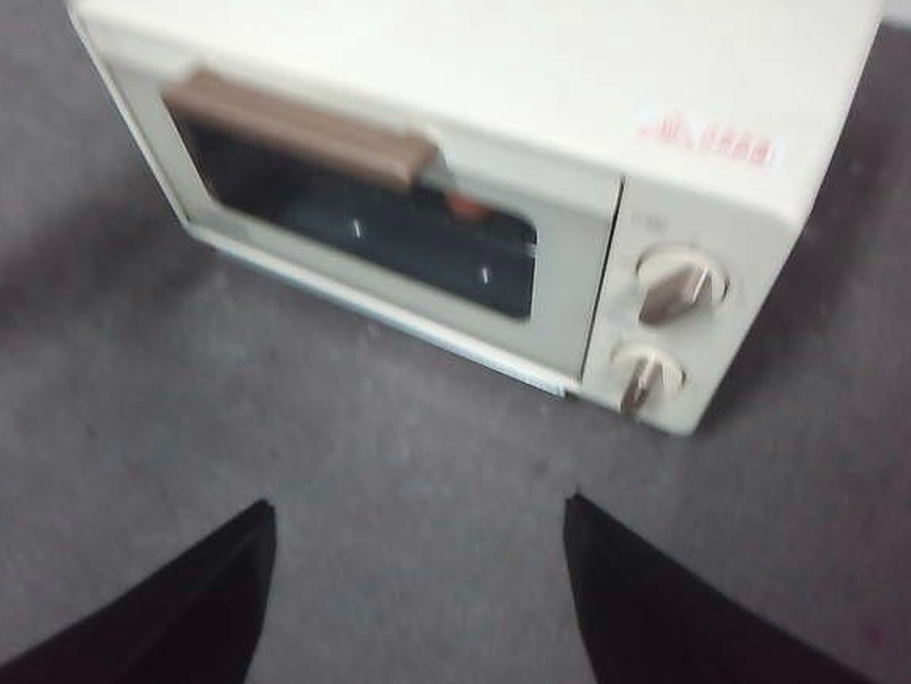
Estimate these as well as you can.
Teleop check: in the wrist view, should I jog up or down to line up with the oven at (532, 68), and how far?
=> Estimate: 74 millimetres up.
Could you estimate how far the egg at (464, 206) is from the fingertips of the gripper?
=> I'd put it at 244 millimetres.
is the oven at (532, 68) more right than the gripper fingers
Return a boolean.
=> true
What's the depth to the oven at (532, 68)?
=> Somewhere near 302 millimetres.
